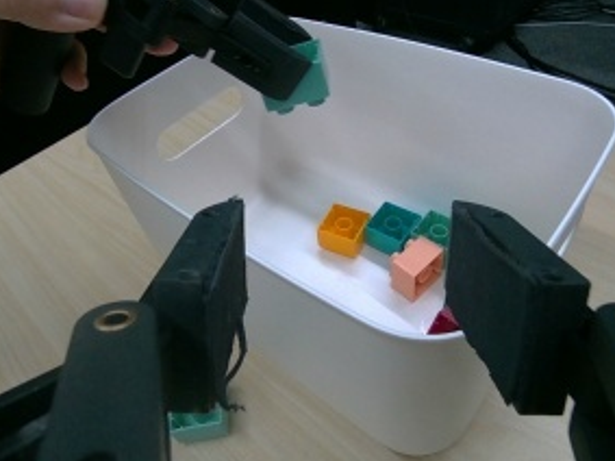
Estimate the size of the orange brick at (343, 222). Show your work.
Real size ≈ 3.7 cm
Opposite edges: (335, 252), (349, 206)
Size in the image = √((349 - 335)² + (252 - 206)²) = 48 px
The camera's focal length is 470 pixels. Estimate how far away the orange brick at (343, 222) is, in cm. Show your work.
Depth = focal length · real size / size in the image = 470 · 3.7 / 48 = 36.2 cm
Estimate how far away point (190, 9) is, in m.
0.183
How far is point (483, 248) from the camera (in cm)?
8.3
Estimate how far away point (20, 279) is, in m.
0.404
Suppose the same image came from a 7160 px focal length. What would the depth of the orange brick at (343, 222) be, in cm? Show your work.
Depth = focal length · real size / size in the image = 7160 · 3.7 / 48 = 551.9 cm
